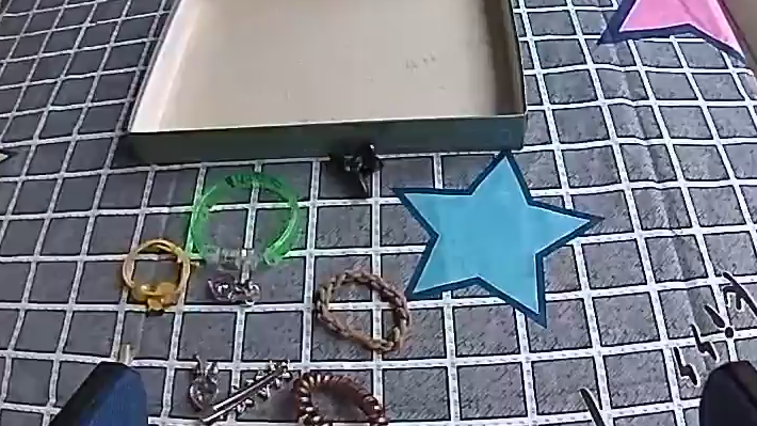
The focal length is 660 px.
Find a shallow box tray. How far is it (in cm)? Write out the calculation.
Position in the image: (334, 52)
Edges: (149, 65), (518, 47)
Size in pixels = √((518 - 149)² + (65 - 47)²) = 369 px
Actual size ≈ 30.3 cm
Distance = focal length × actual size / size in pixels = 660 × 30.3 / 369 = 54.2 cm
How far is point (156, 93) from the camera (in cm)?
49.5
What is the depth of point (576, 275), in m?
0.398
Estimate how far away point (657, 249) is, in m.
0.404
